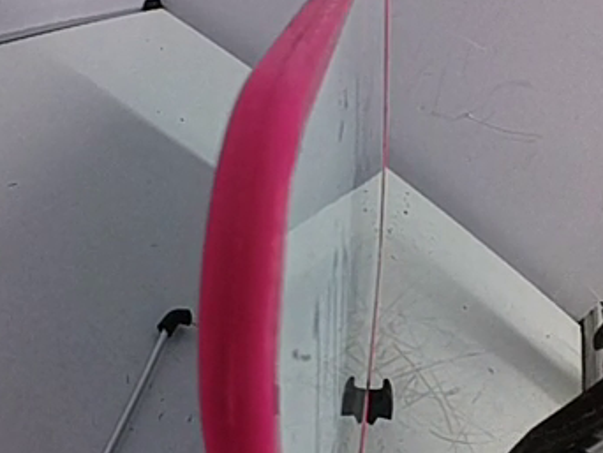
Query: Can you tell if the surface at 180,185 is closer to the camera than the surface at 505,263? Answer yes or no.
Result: Yes.
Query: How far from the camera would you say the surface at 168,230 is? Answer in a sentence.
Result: In camera coordinates, the surface at 168,230 has a depth of 45.7 centimetres.
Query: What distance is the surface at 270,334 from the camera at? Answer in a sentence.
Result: The estimated depth of the surface at 270,334 from the camera is 4.7 centimetres.
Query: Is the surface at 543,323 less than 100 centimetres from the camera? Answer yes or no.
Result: Yes.
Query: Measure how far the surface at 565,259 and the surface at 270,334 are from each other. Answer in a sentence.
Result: The real-world distance between the surface at 565,259 and the surface at 270,334 is approximately 76.6 centimetres.
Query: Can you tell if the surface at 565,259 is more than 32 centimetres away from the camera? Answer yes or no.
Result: Yes.
